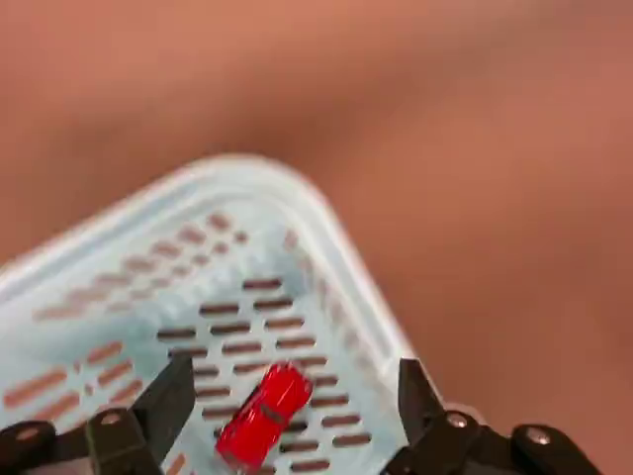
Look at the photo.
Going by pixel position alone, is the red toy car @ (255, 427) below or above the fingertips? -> below
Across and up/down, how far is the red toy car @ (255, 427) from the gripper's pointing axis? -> left 0.051 m, down 0.138 m
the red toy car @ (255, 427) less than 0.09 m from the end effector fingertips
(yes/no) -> no
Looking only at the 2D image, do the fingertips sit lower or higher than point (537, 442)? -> higher
